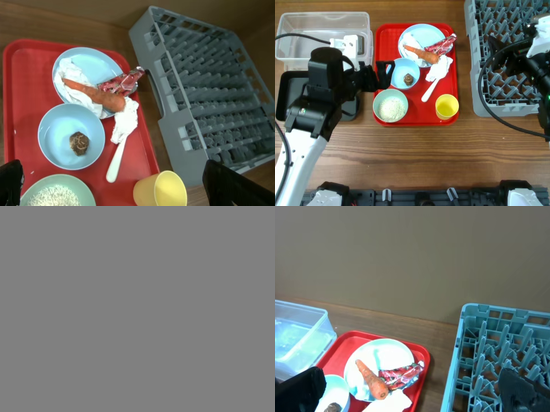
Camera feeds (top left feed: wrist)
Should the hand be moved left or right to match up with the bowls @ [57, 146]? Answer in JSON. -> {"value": "left"}
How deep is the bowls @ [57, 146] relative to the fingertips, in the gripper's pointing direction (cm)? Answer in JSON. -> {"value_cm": 20.3}
